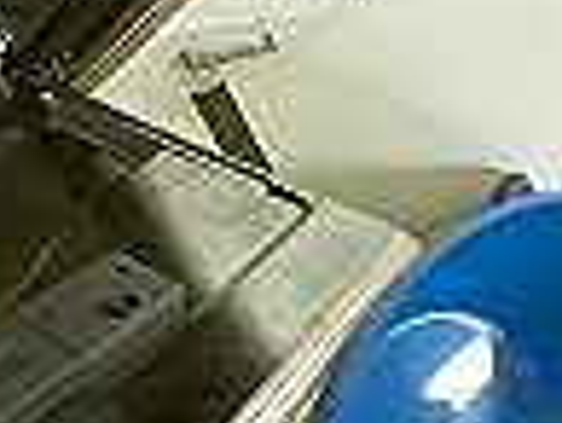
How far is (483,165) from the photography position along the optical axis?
942mm

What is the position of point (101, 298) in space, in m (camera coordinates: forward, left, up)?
(0.385, 0.128, -0.063)

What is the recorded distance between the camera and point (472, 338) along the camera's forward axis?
0.679ft

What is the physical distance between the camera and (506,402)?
20.5 cm

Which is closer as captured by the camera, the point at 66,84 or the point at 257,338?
the point at 257,338

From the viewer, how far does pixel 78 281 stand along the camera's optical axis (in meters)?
0.40

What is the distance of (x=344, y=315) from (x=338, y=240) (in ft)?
0.34

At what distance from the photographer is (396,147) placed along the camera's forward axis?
102.0 centimetres

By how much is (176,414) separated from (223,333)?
7.1 centimetres

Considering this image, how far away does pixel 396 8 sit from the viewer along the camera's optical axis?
3.122 feet

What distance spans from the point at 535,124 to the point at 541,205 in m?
0.81

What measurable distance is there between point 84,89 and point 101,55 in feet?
0.20

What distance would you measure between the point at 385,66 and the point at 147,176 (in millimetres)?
579

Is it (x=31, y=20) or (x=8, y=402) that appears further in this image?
(x=31, y=20)

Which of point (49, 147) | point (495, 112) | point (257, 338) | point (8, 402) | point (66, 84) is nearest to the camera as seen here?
point (8, 402)

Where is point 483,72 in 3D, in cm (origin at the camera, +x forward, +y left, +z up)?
(90.5, -35.4, 24.3)

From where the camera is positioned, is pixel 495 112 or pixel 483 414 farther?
pixel 495 112

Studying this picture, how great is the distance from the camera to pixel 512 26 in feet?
2.85

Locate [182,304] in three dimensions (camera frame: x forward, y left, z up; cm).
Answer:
(40.3, 7.4, -7.1)

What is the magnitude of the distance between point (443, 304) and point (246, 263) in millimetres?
288

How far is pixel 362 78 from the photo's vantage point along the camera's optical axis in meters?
1.02

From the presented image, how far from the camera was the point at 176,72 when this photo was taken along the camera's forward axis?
2.956 ft

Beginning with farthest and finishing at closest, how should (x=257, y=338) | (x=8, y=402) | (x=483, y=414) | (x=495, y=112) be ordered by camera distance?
1. (x=495, y=112)
2. (x=257, y=338)
3. (x=8, y=402)
4. (x=483, y=414)
